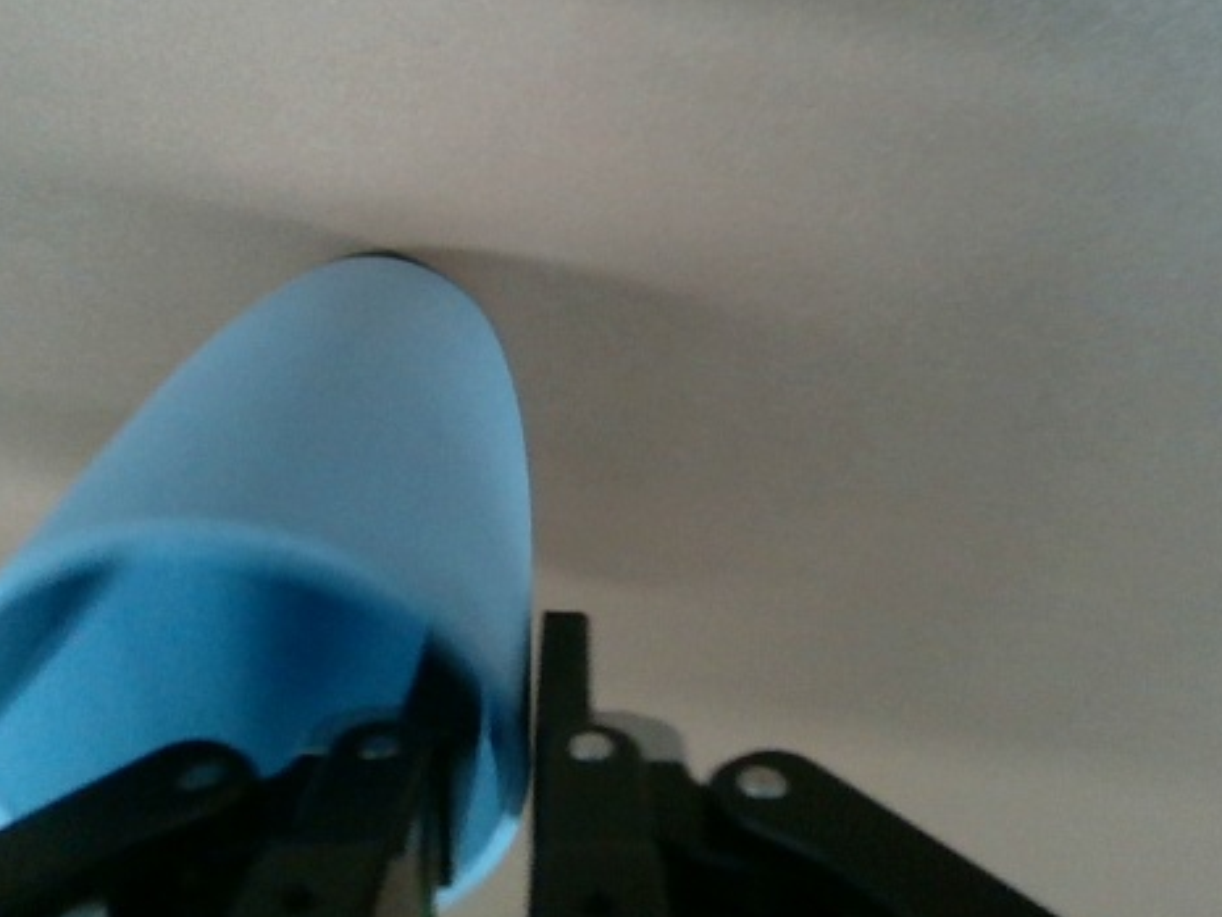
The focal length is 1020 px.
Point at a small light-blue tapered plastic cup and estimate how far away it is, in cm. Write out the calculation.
Position in the image: (306, 513)
Edge pixels: (50, 516), (529, 597)
Apparent size = sqrt((529 - 50)^2 + (597 - 516)^2) = 486 px
Real size ≈ 6.5 cm
Distance = focal length * real size / apparent size = 1020 * 6.5 / 486 = 13.6 cm
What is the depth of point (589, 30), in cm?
18.7
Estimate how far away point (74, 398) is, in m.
0.23
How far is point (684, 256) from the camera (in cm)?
20.8
